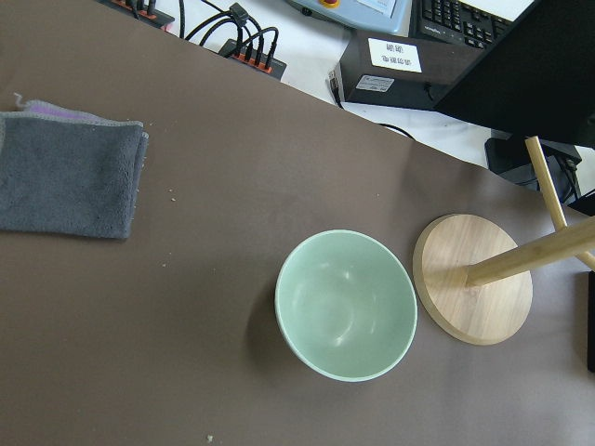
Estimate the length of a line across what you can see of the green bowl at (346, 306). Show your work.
True size ≈ 13.3 cm
Edge pixels: (291, 251), (400, 360)
Apparent size = √((400 - 291)² + (360 - 251)²) = 154 px
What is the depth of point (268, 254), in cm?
43.5
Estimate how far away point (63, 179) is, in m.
0.396
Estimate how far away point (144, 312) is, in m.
0.384
